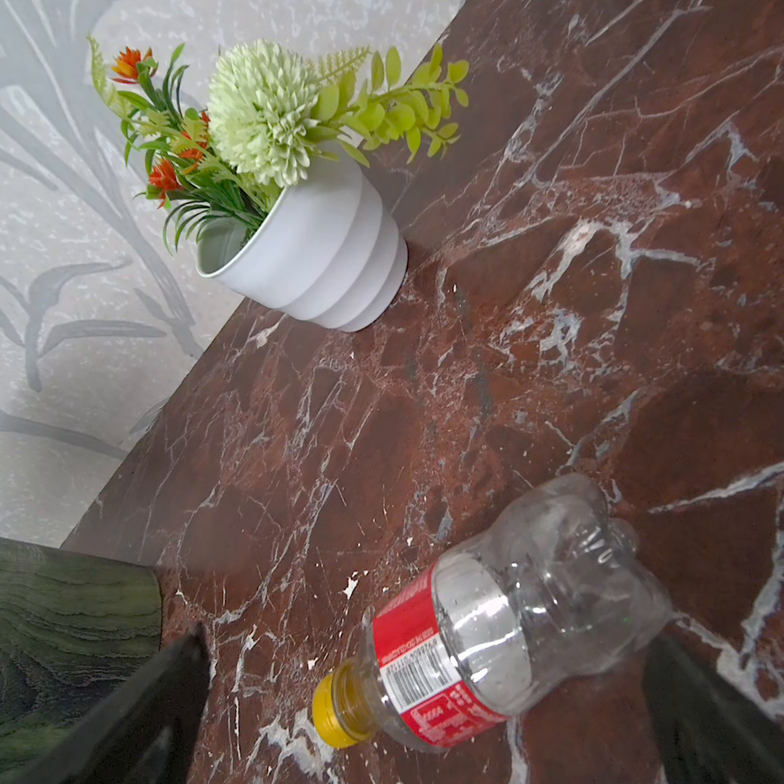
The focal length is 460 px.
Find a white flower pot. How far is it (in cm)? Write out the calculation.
Pixel: (322, 261)
Endpoints: (252, 298), (389, 211)
Size in pixels = sqrt((389 - 252)**2 + (298 - 211)**2) = 162 px
True size ~ 11.1 cm
Depth = focal length * true size / size in pixels = 460 * 11.1 / 162 = 31.5 cm
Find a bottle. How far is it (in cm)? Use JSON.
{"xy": [537, 603], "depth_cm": 15.0}
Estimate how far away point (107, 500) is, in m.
0.63
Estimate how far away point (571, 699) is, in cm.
18.3
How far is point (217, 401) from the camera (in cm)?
50.4
